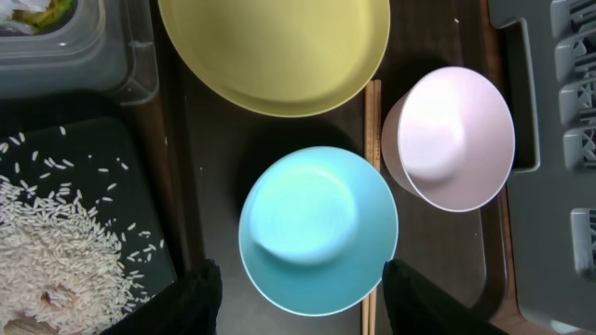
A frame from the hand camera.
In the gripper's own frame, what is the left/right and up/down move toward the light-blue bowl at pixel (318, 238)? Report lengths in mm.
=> right: 16 mm, then down: 96 mm
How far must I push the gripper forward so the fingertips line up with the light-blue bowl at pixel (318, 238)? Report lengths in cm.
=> 13.5 cm
